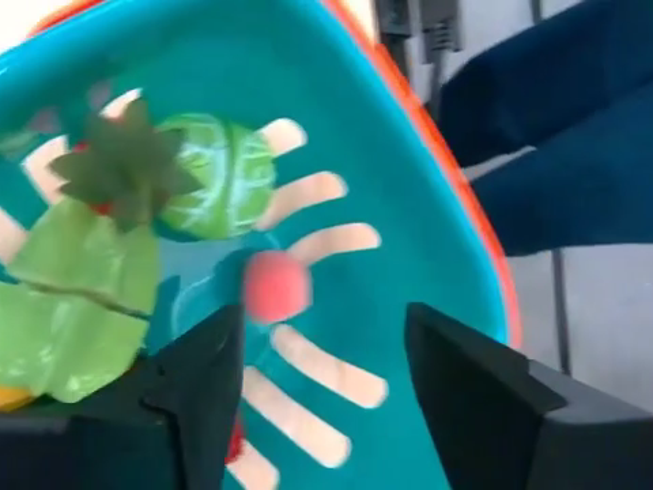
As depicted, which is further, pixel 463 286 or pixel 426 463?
pixel 463 286

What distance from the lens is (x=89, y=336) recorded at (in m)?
0.13

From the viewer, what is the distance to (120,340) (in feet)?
0.46

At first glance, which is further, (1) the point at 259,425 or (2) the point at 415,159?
(1) the point at 259,425

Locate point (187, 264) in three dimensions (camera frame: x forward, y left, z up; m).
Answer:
(0.189, 0.061, -0.009)

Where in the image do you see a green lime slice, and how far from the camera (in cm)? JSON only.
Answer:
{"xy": [218, 173], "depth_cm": 15.1}

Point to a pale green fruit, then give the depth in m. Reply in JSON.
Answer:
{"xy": [70, 302], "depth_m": 0.132}

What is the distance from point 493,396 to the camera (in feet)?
0.23

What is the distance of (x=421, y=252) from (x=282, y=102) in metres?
0.08

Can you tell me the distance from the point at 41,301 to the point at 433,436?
11.9cm

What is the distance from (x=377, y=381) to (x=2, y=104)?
15.7 centimetres

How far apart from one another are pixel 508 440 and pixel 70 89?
0.11m

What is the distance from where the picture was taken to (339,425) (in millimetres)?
179

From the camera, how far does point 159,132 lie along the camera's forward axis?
0.13 m

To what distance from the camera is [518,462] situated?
0.215 ft

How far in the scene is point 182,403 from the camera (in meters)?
0.06

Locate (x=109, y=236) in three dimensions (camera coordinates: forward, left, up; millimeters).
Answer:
(136, 70, 3)

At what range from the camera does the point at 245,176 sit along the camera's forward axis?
161 mm

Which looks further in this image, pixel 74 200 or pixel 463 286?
pixel 463 286
